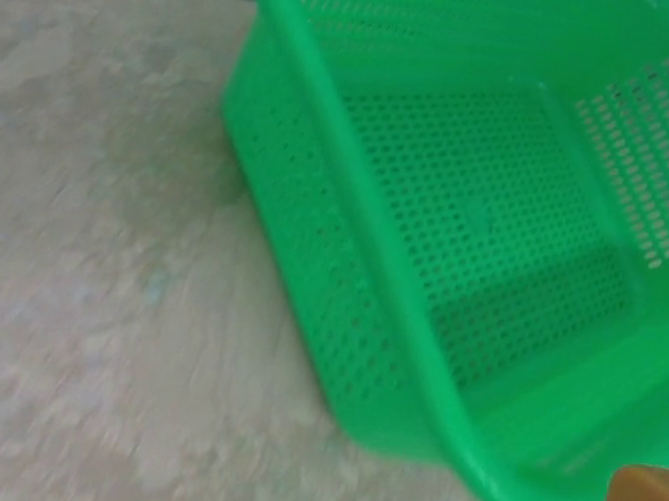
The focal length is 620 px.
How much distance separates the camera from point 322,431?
0.266 metres

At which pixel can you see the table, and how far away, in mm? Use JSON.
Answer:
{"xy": [18, 213], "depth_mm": 219}

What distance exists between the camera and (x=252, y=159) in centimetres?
27.2

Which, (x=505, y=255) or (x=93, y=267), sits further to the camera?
(x=505, y=255)

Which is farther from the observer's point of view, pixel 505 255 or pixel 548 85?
pixel 548 85

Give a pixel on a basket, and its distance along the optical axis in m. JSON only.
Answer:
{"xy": [289, 198], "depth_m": 0.254}

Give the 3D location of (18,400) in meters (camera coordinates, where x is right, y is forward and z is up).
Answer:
(-0.105, 0.197, -0.050)

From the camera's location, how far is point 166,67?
28.6 centimetres

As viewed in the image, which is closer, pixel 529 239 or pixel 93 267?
pixel 93 267

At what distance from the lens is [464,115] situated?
0.414 metres

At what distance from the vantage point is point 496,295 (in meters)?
0.366

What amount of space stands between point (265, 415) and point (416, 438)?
65mm

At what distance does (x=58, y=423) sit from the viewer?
0.662 feet

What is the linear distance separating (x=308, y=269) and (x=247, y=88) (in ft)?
0.265

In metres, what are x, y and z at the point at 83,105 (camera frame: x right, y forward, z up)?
(-0.105, 0.253, 0.061)

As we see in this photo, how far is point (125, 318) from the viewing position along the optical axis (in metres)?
0.230

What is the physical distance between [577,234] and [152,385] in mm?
330

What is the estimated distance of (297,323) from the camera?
0.915ft

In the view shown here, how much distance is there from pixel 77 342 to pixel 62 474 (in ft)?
0.150
